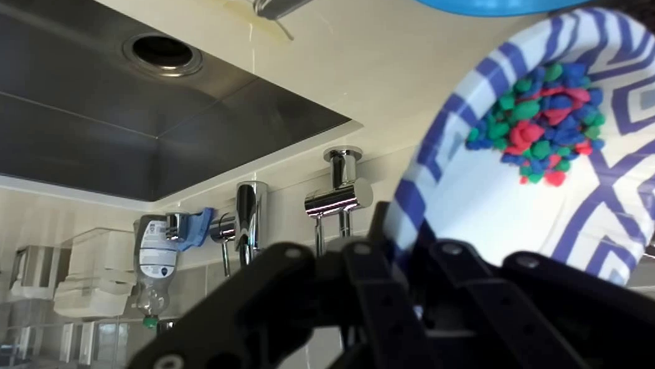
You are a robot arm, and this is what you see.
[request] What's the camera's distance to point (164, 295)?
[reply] About 36.1 inches.
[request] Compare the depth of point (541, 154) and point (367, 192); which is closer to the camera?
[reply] Point (541, 154).
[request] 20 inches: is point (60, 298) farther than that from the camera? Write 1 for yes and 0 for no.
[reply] 1
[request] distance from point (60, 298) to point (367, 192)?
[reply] About 36.2 inches.
